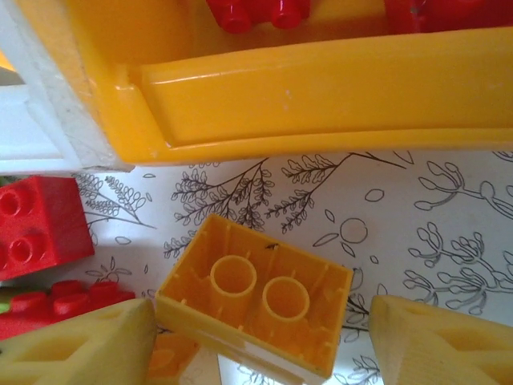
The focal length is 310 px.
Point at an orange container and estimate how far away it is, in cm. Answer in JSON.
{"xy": [321, 89], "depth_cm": 6.7}
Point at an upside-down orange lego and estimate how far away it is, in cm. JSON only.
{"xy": [255, 301], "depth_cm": 9.4}
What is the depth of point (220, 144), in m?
0.078
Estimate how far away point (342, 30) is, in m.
0.103
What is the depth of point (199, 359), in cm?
10.4
